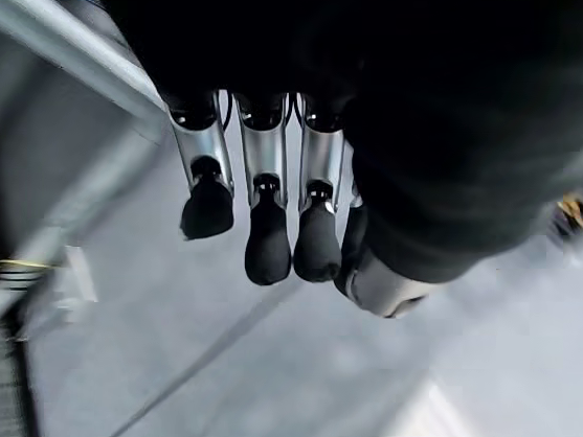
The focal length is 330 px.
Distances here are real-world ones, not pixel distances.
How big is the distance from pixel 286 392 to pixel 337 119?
418 millimetres

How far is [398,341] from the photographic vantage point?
402 mm

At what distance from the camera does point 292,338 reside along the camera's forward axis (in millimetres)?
459

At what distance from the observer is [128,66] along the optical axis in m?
0.509

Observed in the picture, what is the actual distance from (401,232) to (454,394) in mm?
377

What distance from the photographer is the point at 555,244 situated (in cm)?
37.4

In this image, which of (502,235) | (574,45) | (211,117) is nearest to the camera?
(574,45)

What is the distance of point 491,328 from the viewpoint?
1.208 ft

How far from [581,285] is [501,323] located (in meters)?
0.092

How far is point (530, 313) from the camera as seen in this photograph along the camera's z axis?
1.181ft

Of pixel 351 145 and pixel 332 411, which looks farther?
pixel 332 411

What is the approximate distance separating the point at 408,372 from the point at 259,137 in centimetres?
37.1

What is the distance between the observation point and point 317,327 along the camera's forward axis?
45.0cm

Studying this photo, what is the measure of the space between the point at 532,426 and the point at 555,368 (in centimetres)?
6.5

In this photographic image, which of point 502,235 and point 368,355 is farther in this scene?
point 368,355

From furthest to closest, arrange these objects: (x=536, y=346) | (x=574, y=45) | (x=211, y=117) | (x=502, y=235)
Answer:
1. (x=536, y=346)
2. (x=211, y=117)
3. (x=502, y=235)
4. (x=574, y=45)

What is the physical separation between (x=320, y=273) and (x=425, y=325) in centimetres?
33.7

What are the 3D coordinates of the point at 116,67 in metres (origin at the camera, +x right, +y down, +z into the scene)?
(-0.248, -0.215, 0.494)

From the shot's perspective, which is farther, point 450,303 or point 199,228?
point 450,303

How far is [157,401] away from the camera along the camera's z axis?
50.8cm

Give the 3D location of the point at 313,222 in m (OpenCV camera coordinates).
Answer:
(0.009, 0.002, 0.128)

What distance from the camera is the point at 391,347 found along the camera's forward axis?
40.3 centimetres

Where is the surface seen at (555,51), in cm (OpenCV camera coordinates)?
(3.4, -2.1, 4.2)
